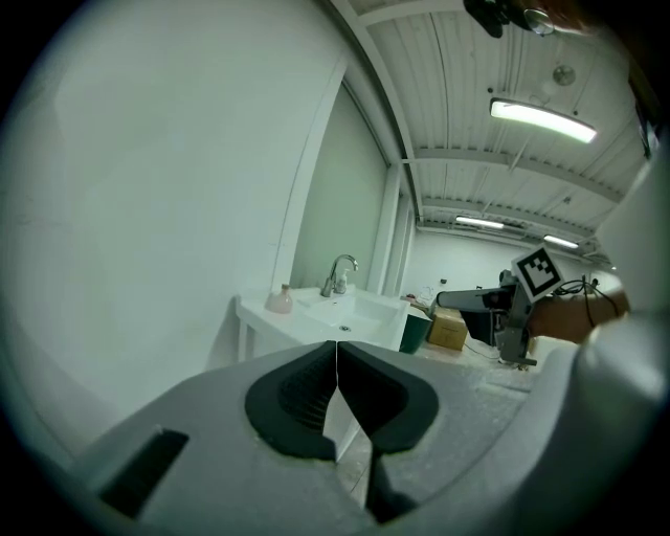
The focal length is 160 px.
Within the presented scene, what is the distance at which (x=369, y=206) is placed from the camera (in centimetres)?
171.9

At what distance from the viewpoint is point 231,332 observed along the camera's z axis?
510 millimetres

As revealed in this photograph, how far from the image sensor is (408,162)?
2.023 metres

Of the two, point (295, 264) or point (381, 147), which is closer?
point (295, 264)

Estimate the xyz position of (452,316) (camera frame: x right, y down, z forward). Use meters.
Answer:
(1.962, 0.842, 2.233)

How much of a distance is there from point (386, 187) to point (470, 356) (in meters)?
2.932

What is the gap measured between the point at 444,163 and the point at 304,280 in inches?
110.84

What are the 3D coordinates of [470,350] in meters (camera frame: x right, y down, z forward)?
(2.305, 1.433, 2.027)

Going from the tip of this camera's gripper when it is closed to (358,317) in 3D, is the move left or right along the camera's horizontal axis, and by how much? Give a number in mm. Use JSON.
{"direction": "right", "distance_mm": 151}

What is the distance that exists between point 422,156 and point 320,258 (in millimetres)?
2200

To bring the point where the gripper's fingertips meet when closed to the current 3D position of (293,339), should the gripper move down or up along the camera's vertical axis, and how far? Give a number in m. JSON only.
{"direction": "down", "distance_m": 0.130}

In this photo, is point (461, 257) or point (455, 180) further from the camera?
point (461, 257)

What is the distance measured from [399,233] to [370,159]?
170.8 cm

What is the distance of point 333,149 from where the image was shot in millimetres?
997

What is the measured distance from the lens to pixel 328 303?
83.2 centimetres

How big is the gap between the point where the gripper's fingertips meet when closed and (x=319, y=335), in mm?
356

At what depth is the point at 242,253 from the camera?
50.1 centimetres

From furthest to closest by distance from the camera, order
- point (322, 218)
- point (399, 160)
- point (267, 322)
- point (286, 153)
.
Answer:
point (399, 160)
point (322, 218)
point (286, 153)
point (267, 322)

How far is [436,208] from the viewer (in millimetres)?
3347

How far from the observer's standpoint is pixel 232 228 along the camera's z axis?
453 millimetres

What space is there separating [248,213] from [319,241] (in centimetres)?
63.9

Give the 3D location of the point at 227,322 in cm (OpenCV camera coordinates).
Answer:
(-39.2, 20.5, 49.2)

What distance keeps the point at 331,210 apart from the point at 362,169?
704 mm

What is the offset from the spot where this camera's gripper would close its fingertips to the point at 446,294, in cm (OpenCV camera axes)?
(16.2, -1.0, 10.2)

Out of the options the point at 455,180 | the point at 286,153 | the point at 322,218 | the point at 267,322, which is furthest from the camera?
the point at 455,180

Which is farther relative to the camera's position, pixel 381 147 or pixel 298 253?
pixel 381 147

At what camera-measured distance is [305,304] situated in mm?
711
